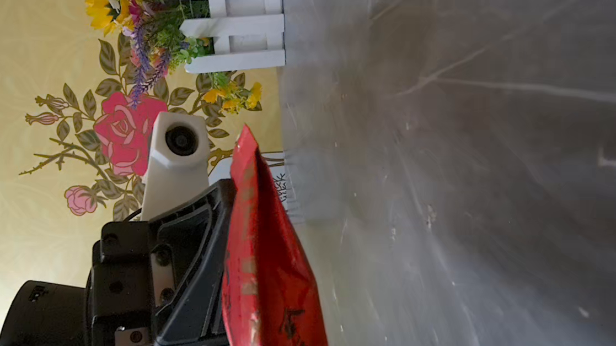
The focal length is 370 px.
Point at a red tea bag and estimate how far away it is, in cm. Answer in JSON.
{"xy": [273, 313], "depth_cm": 10.3}
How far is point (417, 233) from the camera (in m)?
0.17
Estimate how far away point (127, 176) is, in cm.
58.3
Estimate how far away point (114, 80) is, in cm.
54.8
